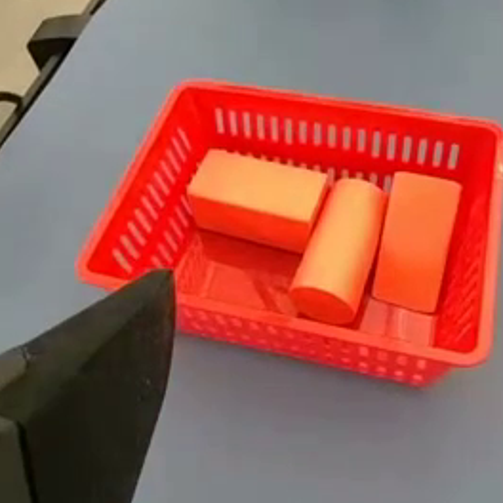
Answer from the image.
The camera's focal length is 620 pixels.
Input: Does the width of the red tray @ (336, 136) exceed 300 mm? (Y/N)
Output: N
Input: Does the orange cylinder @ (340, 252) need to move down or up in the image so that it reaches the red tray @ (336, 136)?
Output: up
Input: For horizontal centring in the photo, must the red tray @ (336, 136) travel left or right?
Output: left
